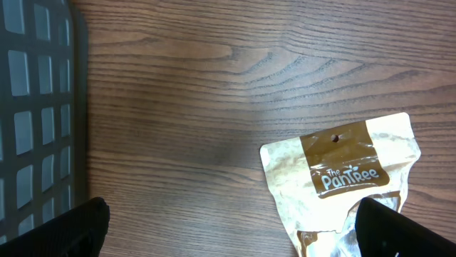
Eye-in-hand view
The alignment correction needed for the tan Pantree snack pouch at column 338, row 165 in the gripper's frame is 12 centimeters right and 7 centimeters down.
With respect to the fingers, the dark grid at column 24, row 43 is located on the left.
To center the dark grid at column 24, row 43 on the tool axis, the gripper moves 12 centimeters left and 6 centimeters up.
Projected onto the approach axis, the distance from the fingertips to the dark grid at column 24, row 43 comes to 8 centimeters.
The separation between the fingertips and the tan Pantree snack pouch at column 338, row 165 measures 19 centimeters.
